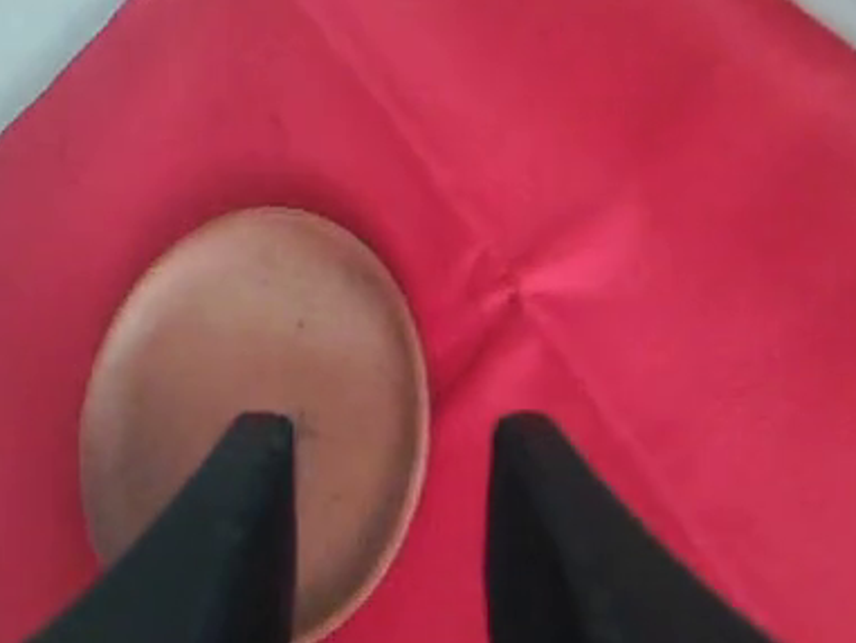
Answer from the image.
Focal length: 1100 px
To grasp the red cloth located at (686, 255), the jaws have to slide right.
Along the gripper's pointing direction, the red cloth located at (686, 255) lies ahead of the fingertips by nineteen centimetres.
